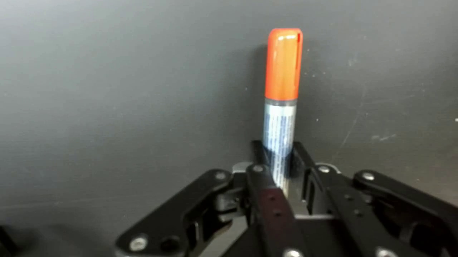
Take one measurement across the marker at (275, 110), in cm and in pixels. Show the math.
Actual size ≈ 1.8 cm
Endpoints: (265, 109), (295, 112)
Size in the image = √((295 - 265)² + (112 - 109)²) = 30 px
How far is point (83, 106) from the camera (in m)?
0.181
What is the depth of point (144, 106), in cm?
18.1
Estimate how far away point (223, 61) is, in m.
0.170
